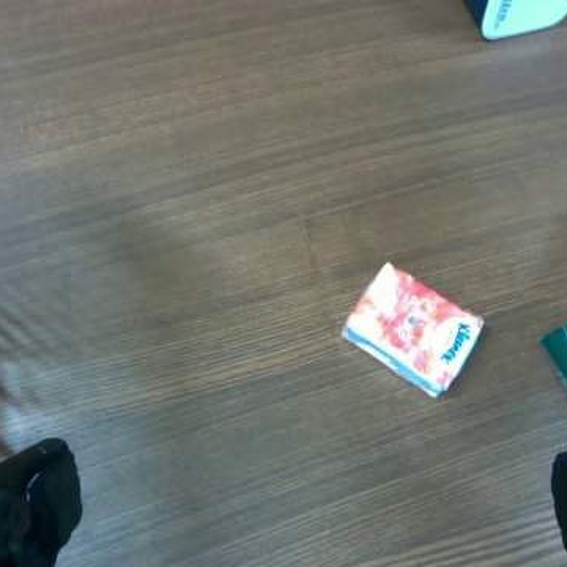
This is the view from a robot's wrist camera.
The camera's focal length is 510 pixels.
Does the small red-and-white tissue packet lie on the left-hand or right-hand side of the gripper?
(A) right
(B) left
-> A
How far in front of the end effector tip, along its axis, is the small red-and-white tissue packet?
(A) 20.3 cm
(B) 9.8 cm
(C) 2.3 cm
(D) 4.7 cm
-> A
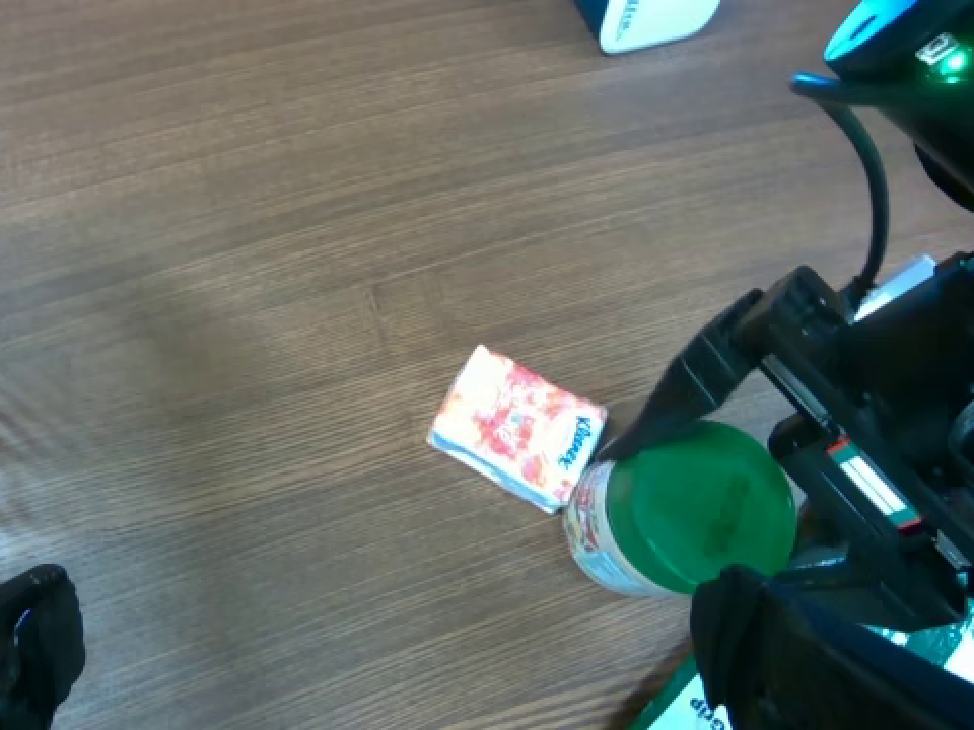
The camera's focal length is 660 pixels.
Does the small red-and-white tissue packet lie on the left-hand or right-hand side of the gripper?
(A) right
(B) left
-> A
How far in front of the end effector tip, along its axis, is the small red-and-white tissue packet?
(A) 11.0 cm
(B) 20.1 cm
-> B
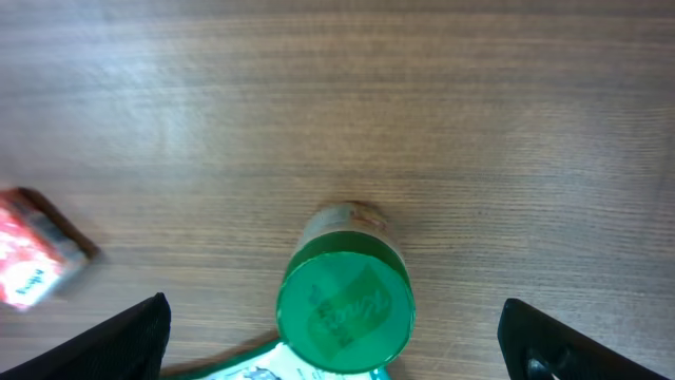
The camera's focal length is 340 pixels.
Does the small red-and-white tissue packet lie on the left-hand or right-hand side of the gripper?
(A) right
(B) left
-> B
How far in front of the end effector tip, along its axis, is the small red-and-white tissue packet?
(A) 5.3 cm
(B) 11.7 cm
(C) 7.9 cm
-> B
